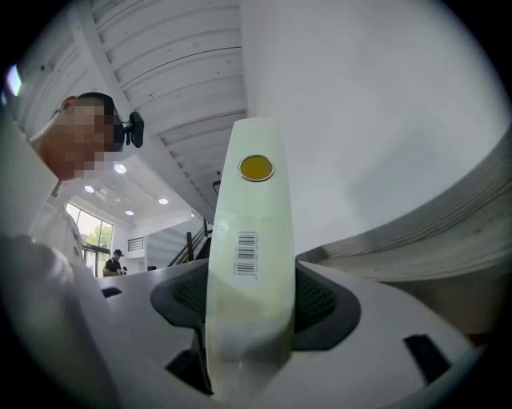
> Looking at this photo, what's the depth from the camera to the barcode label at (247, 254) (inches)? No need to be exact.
About 3 inches from the camera.
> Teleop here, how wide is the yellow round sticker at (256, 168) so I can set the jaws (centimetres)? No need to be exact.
About 3 centimetres.
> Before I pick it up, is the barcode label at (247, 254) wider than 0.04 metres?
no
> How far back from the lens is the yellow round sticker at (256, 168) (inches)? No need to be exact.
Approximately 4 inches.
